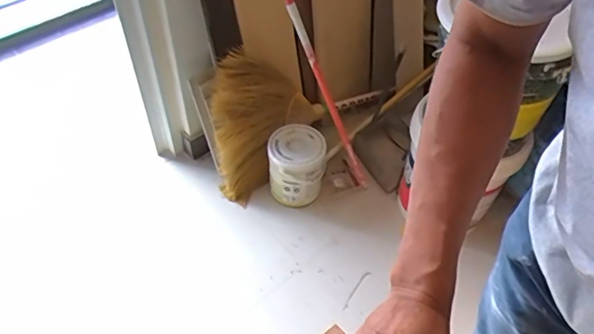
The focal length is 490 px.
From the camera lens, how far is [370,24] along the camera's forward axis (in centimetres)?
170.9

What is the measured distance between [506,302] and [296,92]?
108.8 cm

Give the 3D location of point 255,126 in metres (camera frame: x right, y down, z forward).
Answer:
(-0.132, -0.128, 1.533)

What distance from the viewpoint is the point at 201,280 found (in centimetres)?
142.2

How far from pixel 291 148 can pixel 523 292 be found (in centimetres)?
96.3

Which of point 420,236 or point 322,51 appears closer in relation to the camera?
point 420,236

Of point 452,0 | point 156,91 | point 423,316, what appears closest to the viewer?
point 423,316

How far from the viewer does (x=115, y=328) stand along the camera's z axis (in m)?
1.31

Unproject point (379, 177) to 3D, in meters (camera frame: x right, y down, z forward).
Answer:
(0.277, 0.035, 1.627)

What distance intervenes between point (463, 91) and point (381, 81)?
58.47 inches

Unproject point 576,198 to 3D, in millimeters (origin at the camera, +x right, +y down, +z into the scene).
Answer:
(217, 25, 378)

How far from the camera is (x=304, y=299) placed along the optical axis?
140.4 cm

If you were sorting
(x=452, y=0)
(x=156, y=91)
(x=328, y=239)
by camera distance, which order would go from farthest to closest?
1. (x=156, y=91)
2. (x=328, y=239)
3. (x=452, y=0)

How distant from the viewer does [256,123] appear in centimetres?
154.0

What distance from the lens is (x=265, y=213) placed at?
5.262 feet

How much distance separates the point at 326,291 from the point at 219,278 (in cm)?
31.3

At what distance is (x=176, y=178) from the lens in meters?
1.69

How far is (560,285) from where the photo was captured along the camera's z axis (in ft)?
1.64

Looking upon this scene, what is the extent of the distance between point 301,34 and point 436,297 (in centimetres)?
97.4

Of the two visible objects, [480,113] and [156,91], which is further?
[156,91]

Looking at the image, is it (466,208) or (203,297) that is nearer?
(466,208)

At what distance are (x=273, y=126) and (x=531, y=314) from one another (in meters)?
1.09

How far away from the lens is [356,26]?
164.2cm
